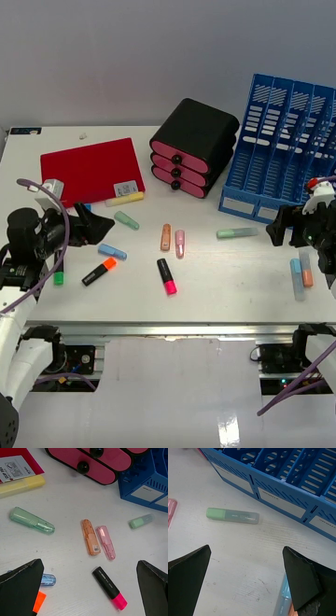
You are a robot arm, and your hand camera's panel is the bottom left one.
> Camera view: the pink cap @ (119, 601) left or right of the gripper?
Right.
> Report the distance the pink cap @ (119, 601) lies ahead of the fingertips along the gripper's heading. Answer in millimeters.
Approximately 59 millimeters.
